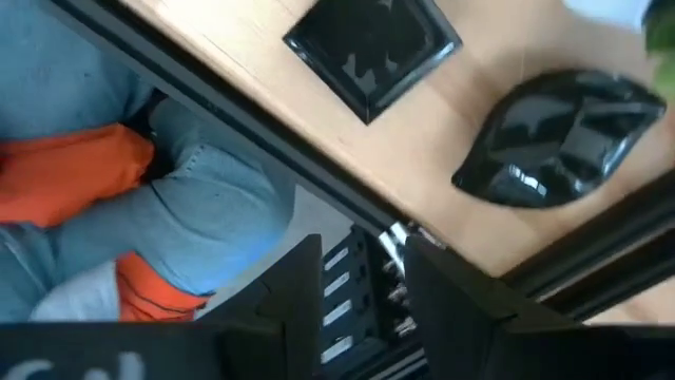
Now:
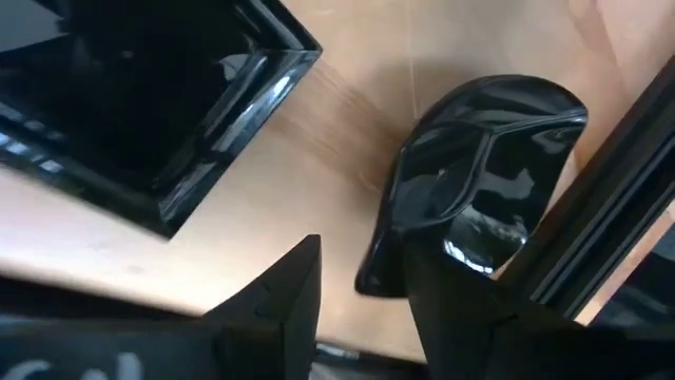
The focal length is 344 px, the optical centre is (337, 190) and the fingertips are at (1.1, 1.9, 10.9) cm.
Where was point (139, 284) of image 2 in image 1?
[343, 151]
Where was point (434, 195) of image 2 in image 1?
[521, 140]
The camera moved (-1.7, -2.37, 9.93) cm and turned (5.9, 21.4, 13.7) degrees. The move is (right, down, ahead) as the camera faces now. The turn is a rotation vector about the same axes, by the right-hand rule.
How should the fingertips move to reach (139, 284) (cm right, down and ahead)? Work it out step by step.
Match in image 1: (343, 151)
Lens distortion: small
Without the rotation = (343, 151) rotated by (-5.9, -21.4, -13.7) degrees = (205, 201)
Disparity in y = 201 − 284 = -83 px
Pixels from centre = 201 − 190 = 11 px
Depth = (focal length × move down − pixels from centre × move ahead) ÷ disparity = (344 × (-2.37) − 11 × 9.93) ÷ (-83) = (-815.28 − 109.23) ÷ (-83) = -924.51 ÷ (-83) = 11.1 cm
Right of the camera = (x − centre x) × depth ÷ focal length = (139 − 337) × 11.1 ÷ 344 = -6.4 cm
Down from the camera = (y − centre y) × depth ÷ focal length = (284 − 190) × 11.1 ÷ 344 = 3.0 cm
From the fingertips = (right, down, depth) − fingertips = (-6.4, 3.0, 11.1) − (1.1, 1.9, 10.9) = (-7.5, 1.1, 0.2) cm
Between the fingers? no
